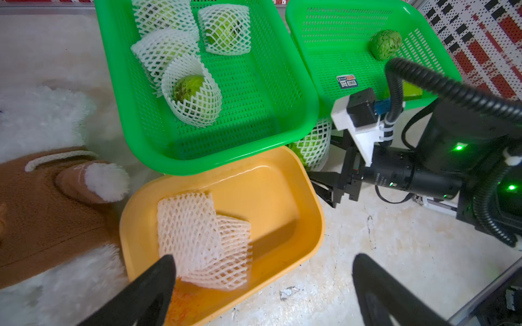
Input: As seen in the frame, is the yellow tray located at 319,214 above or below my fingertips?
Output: above
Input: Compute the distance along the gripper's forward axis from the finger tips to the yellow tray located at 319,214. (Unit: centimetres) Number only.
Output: 14.4
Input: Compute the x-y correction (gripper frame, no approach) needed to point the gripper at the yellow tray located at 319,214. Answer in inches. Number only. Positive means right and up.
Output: 3.2, -3.8
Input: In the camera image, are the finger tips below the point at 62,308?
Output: no
